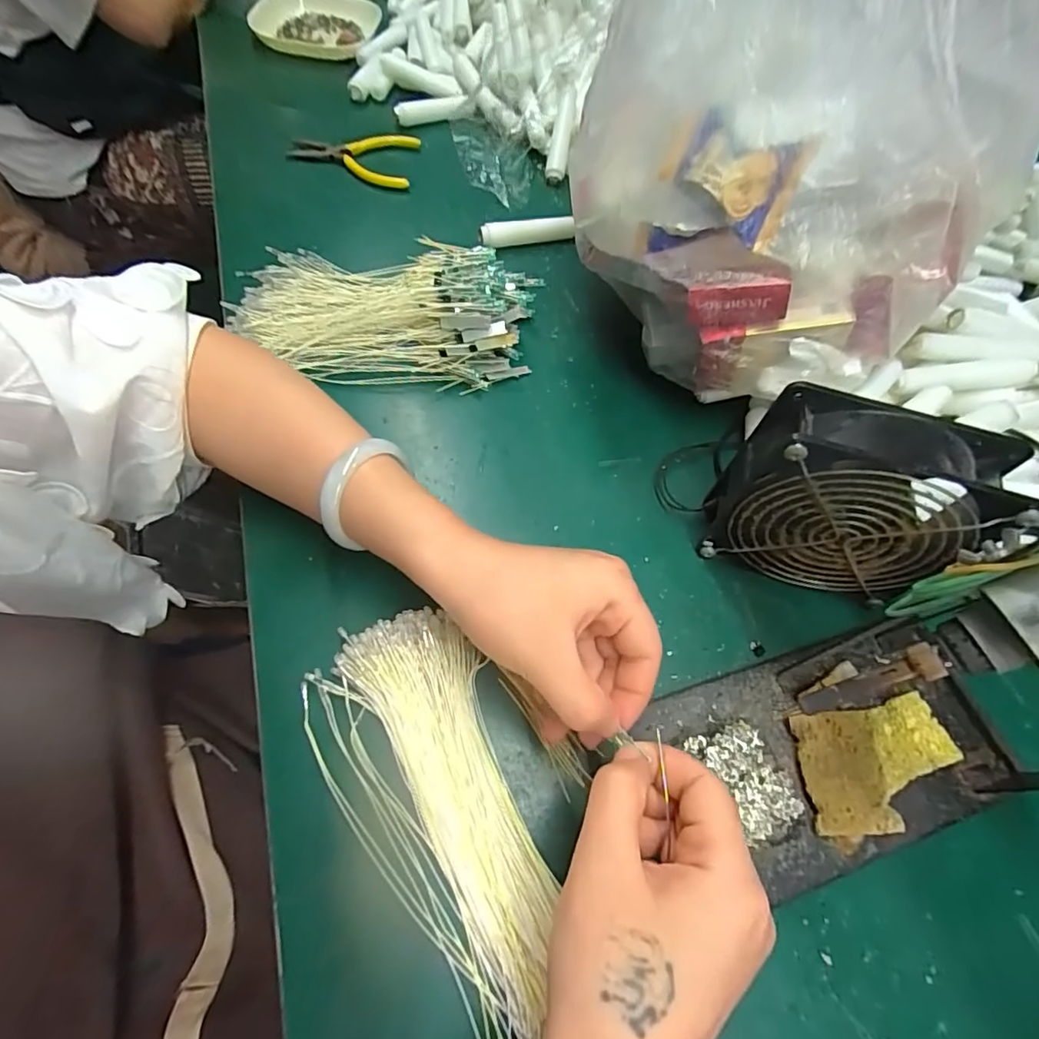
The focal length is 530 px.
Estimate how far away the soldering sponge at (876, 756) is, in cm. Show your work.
Edges: (803, 783), (961, 751)
Actual size parallel to the image plane ≈ 8.1 cm
Size in the image = √((961 - 803)² + (783 - 751)²) = 161 px
Depth = focal length · actual size / size in the image = 530 · 8.1 / 161 = 26.7 cm
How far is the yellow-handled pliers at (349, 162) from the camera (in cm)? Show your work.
Edges: (288, 157), (404, 177)
Actual size parallel to the image plane ≈ 11.6 cm
Size in the image = √((404 - 288)² + (177 - 157)²) = 118 px
Depth = focal length · actual size / size in the image = 530 · 11.6 / 118 = 52.1 cm
